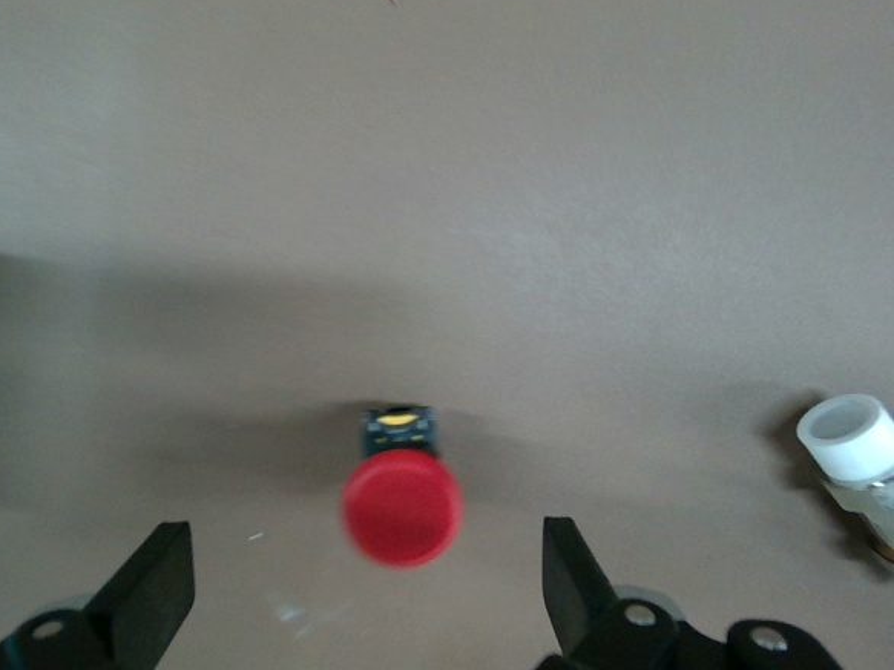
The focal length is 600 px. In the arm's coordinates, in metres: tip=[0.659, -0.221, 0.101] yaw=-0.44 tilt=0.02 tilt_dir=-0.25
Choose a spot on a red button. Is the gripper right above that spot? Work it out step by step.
Red button: pixel (400, 509)
Going straight down, the gripper lands at: (374, 493)
Error right in the picture: about 0.008 m
Error up in the picture: about -0.006 m
Picture right, in the arm's axes = (cos(yaw), sin(yaw)) = (cos(-0.44), sin(-0.44)) = (0.905, -0.426)
Picture up, in the arm's axes = (-sin(yaw), cos(yaw)) = (0.426, 0.905)
Move = error right * picture right + error up * picture up = 0.008 * (0.905, -0.426) + (-0.006) * (0.426, 0.905) = (0.005, -0.009) m
Goal = tip + move = (0.659, -0.221) + (0.005, -0.009) = (0.664, -0.230) m
Distance to move = sqrt(0.005^2 + (-0.009)^2) = 0.010 m
Lined up (within 0.02 m)? 0.010 < 0.02, so yes
